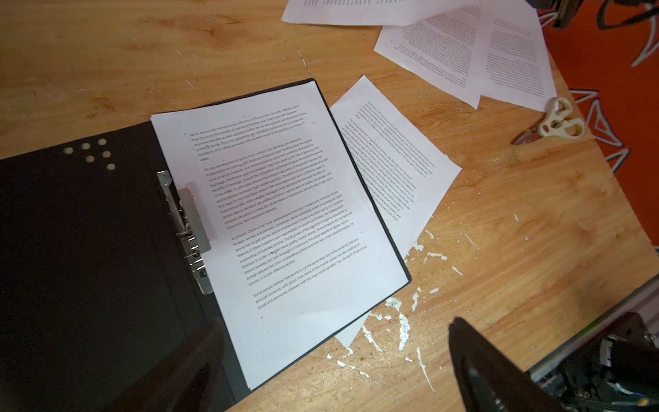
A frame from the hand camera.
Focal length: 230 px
Please estimate how far the metal clip lies ahead of the gripper tips along its pointing axis. (Unit: inches) Answer: 6.3in
gripper pushed 3.6in where it points... still short of the files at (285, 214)? Answer: yes
The metal clip left of the gripper? Answer: yes
